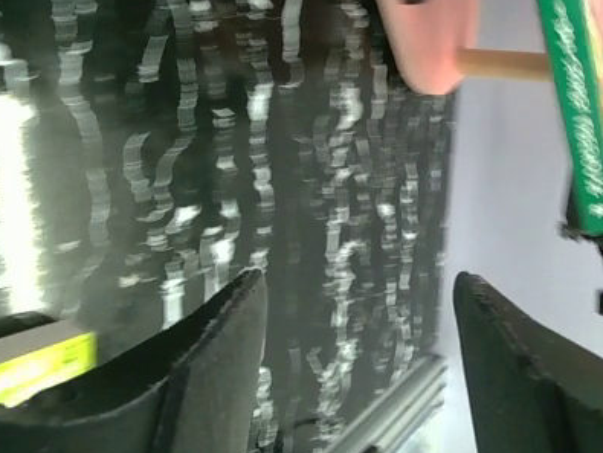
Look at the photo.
Input: Along the viewing direction, how far away is pixel (78, 78)? Use centimetres. Just the number.
Output: 31.9
Input: I'm checking: pixel (226, 188) further than 20 cm from the camera? Answer yes or no.
Output: Yes
Input: what's the real distance pixel (78, 78) to pixel (194, 281)
Use centimetres. Just the number.
Output: 15.7
Input: From where this photo was taken, how far away is pixel (194, 281)? Use centimetres. Just the number.
Output: 41.7
Input: depth of pixel (345, 446)
Use centimetres. Just the number.
Output: 65.9
